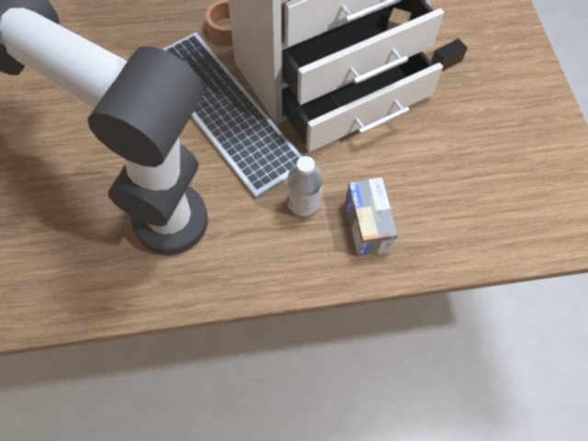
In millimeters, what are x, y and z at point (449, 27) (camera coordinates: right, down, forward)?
(367, -456, 1353)

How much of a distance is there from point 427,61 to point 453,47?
0.387 ft

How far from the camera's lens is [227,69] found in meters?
1.271

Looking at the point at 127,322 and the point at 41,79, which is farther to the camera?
the point at 41,79

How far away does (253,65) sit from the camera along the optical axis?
118.1 cm

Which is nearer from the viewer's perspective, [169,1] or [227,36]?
[227,36]

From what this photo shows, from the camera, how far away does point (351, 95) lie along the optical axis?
1.238 m

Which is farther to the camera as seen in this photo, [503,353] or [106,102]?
[503,353]

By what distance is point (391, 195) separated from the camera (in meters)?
1.152

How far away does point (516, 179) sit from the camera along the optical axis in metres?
1.172

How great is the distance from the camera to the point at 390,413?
5.916 feet

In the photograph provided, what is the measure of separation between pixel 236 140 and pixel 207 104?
0.113 metres

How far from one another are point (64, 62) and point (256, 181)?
0.438 metres

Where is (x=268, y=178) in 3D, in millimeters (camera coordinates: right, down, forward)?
(-50, -83, 1145)

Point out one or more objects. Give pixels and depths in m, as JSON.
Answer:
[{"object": "keyboard", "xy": [236, 121], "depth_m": 1.205}, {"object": "box", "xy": [370, 217], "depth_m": 1.042}]

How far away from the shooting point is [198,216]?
3.564 feet

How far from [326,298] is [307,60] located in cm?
47.0

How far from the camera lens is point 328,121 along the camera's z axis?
3.649 ft
